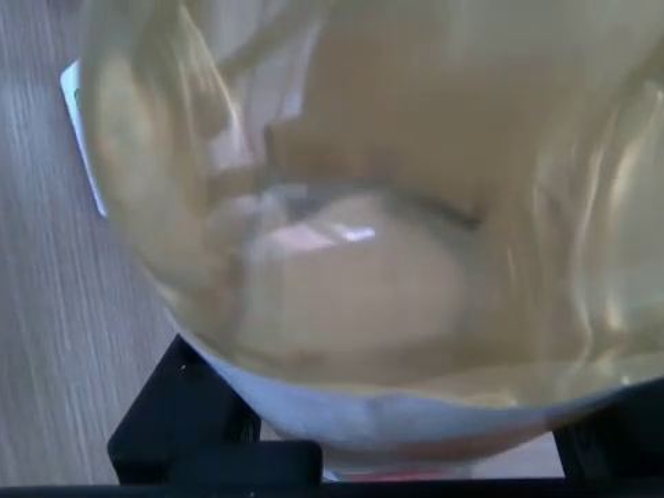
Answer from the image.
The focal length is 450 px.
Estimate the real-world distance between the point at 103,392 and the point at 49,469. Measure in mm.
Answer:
It's about 46 mm.
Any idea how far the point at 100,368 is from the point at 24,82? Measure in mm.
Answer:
Approximately 180 mm.
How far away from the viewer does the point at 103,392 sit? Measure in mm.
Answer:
277 mm or so.
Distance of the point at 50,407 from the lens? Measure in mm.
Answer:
Looks like 257 mm.
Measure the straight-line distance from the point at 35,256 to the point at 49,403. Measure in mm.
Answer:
Estimated: 84 mm.
